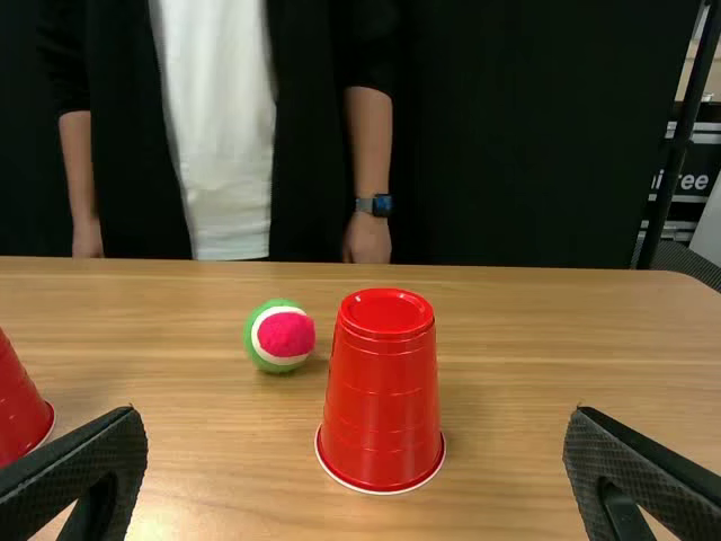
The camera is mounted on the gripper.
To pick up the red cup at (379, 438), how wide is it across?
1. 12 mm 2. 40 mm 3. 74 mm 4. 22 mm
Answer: 3.
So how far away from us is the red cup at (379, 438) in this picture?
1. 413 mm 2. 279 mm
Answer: 2.
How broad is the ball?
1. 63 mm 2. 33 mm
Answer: 1.
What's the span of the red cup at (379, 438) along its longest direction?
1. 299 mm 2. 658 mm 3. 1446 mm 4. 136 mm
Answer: 4.
